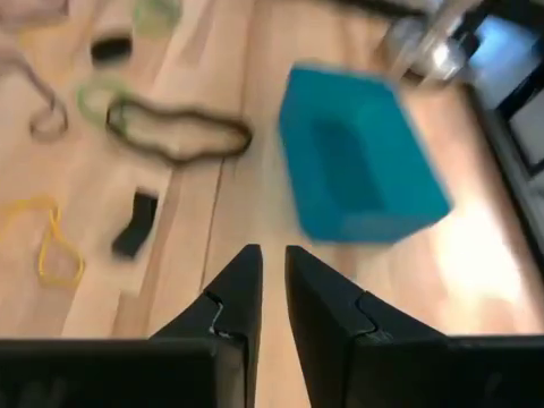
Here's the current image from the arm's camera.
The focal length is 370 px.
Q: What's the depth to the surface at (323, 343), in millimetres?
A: Its depth is about 76 mm.
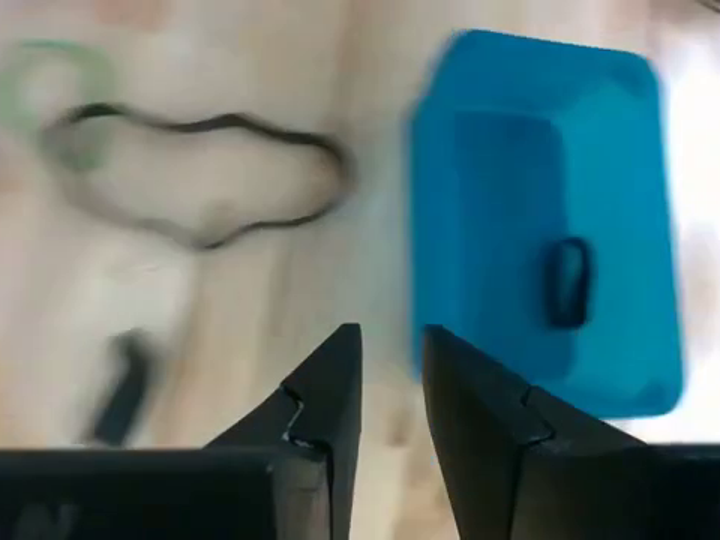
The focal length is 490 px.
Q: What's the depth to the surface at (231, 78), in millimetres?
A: Its depth is about 267 mm.
